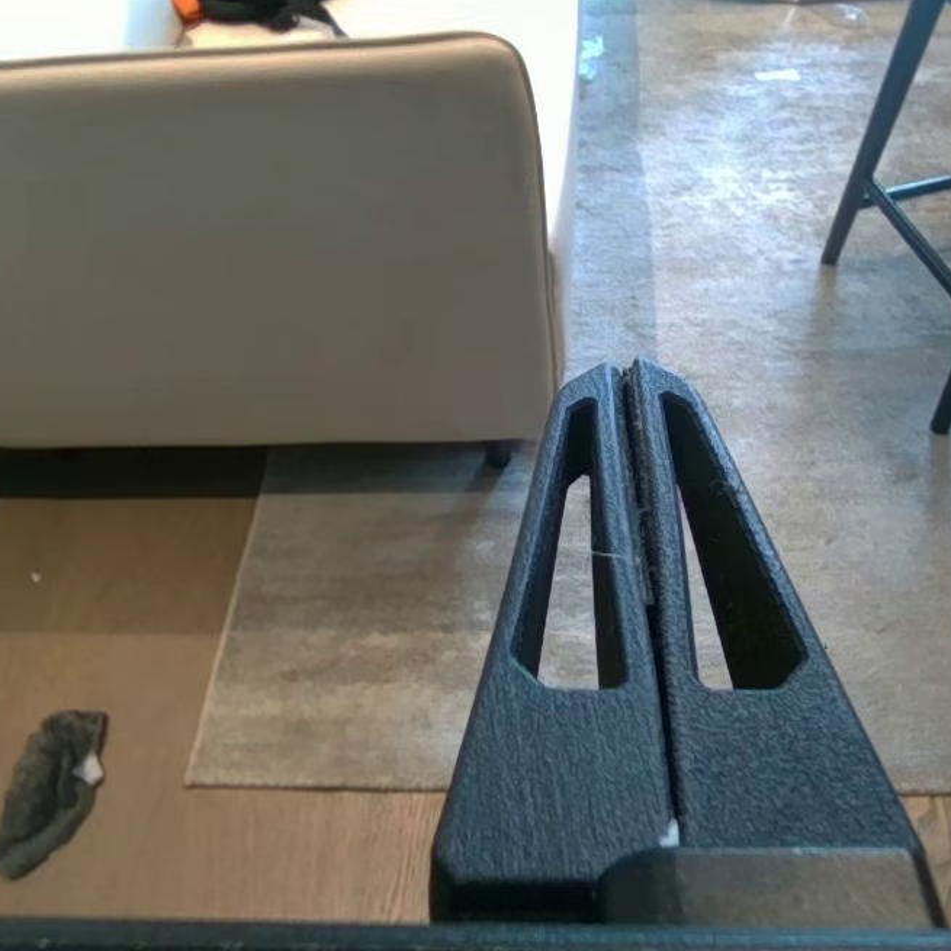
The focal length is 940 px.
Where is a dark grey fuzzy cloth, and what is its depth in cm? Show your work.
Position in the image: (52, 796)
Endpoints: (12, 781), (90, 807)
Size in pixels = √((90 - 12)² + (807 - 781)²) = 82 px
Actual size ≈ 9.8 cm
Distance from the camera = focal length × actual size / size in pixels = 940 × 9.8 / 82 = 112.3 cm
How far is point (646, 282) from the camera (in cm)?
152.5
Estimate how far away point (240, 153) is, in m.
0.84
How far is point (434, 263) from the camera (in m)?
0.94
